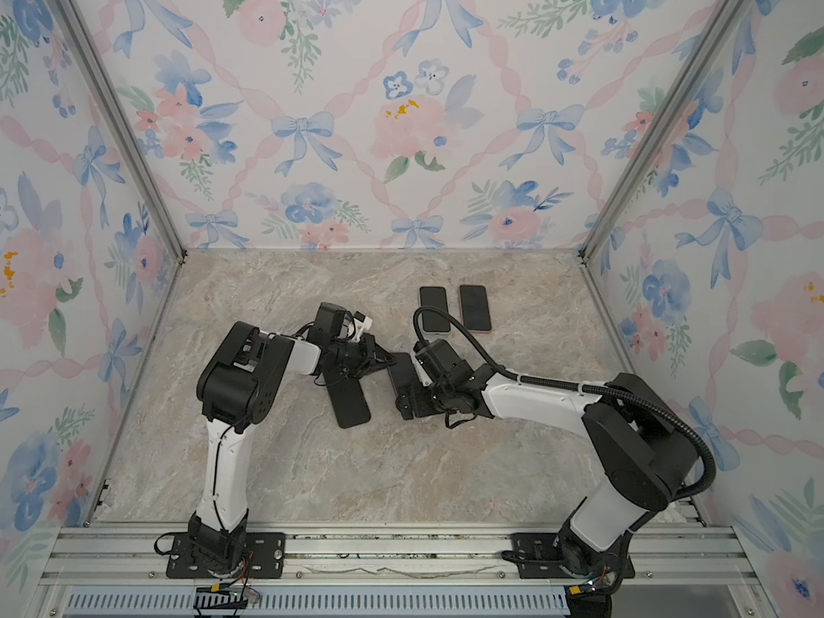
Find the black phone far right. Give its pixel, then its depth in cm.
(475, 316), 108.6 cm
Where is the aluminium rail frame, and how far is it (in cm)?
(718, 556), 77.5 cm
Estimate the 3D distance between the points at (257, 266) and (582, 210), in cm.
90.8
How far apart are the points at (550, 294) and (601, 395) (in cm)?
67.8
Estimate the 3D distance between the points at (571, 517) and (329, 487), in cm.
42.6
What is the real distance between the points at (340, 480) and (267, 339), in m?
0.38
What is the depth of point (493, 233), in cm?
122.8
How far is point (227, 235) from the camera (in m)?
1.23
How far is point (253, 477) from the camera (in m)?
0.84
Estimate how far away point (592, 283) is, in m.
1.22
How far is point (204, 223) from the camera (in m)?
1.19
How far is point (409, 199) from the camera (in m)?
1.14
